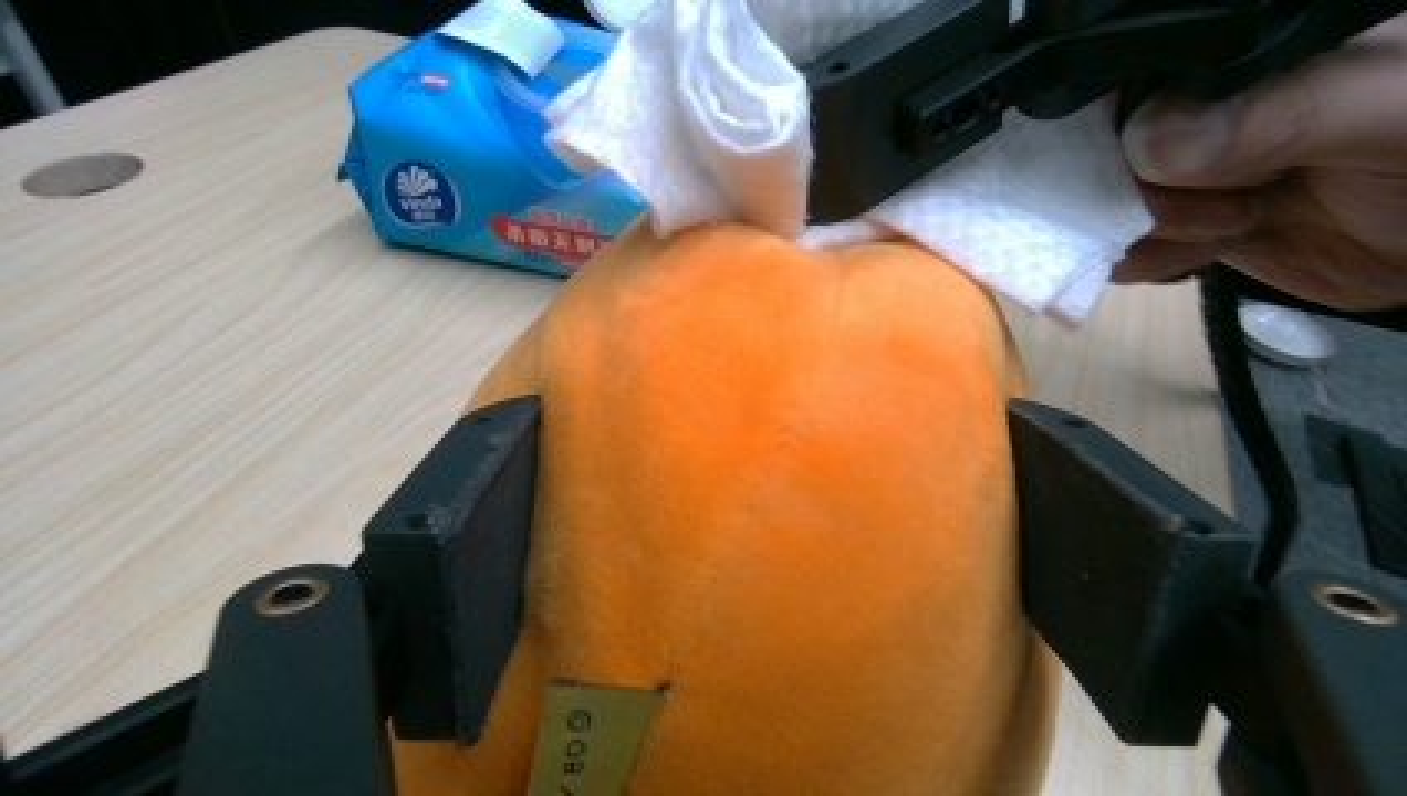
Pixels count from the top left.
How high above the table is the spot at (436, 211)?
It's 27 mm up.
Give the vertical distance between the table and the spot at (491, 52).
Its height is 75 mm.
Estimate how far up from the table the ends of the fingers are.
The drop is 92 mm.
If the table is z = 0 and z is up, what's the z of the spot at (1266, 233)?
It's 90 mm up.
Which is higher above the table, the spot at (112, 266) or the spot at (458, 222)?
It's the spot at (458, 222).
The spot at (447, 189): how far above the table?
It's 38 mm up.
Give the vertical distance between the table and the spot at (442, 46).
It's 75 mm up.
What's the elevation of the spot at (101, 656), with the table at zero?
It's 0 mm up.
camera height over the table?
The camera is at 173 mm.
